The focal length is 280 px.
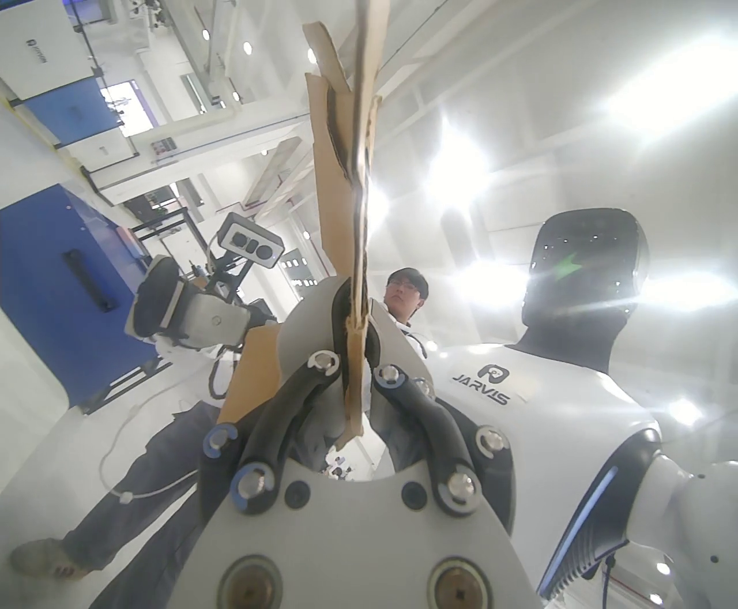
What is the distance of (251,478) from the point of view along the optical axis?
0.191ft

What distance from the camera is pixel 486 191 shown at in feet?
14.003

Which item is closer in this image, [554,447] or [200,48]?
[554,447]

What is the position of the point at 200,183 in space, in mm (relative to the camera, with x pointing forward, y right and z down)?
(6223, -3632, -2784)

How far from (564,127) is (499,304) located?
2.719 meters

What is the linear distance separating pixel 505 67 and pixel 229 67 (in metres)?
4.992

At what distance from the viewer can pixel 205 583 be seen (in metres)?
0.045

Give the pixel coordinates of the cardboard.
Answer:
(345,220)

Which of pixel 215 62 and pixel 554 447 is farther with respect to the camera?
pixel 215 62

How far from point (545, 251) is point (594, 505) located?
0.372m

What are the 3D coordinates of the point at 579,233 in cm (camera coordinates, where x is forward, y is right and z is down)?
(42.7, 35.4, -11.2)

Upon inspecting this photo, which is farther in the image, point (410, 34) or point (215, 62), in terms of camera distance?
point (215, 62)

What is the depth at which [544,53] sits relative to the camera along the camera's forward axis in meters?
2.931

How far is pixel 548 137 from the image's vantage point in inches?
130.62

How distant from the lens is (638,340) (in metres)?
3.232

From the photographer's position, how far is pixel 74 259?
1.687 feet

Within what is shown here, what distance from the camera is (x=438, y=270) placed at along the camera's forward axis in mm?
5594

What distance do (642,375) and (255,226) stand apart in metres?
5.004
